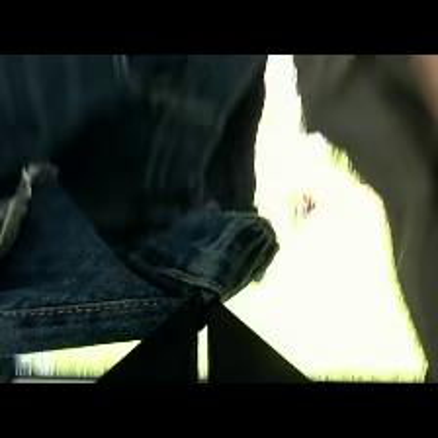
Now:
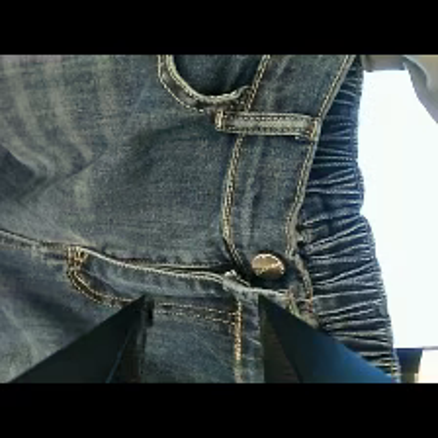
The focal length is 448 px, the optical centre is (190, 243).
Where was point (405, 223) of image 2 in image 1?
[312, 264]
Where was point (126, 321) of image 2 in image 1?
on the gripper
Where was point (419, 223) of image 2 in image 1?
[321, 265]
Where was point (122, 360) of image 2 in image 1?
on the gripper
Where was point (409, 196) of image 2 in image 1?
[316, 244]
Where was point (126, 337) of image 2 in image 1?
on the gripper
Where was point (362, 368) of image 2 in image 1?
on the gripper
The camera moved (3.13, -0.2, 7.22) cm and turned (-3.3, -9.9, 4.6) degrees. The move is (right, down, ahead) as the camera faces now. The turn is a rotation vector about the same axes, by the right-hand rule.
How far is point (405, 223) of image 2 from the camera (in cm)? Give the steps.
In image 1: (312, 264)
Lens distortion: small
Corrected for the turn = (312, 264) rotated by (3.3, 9.9, -4.6) degrees = (400, 225)
Shift in x = 400 - 405 = -5 px, too small to triangulate
Depth ≈ 27.4 cm
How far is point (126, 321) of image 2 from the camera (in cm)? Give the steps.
In image 1: it moves with the camera, so can't triangulate
Depth ≈ 14.1 cm
